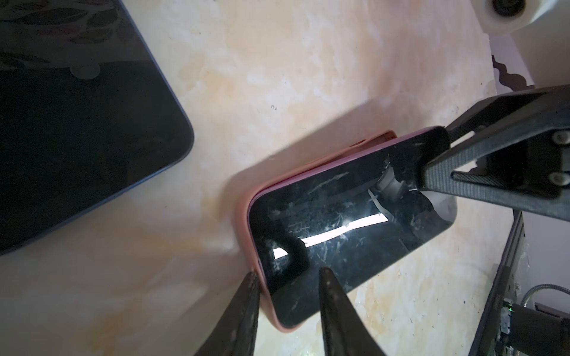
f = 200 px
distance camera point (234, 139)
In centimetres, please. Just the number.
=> 10.1
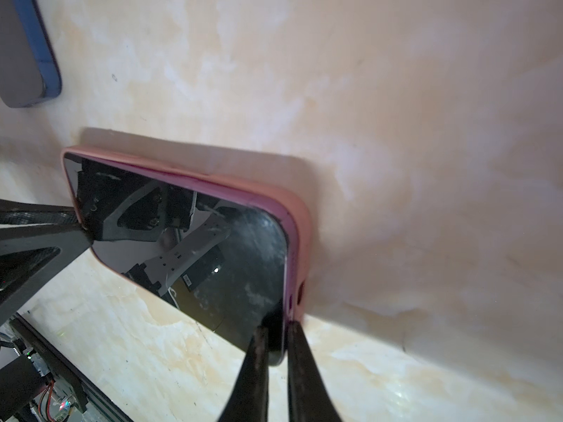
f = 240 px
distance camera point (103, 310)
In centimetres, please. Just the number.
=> 21.1
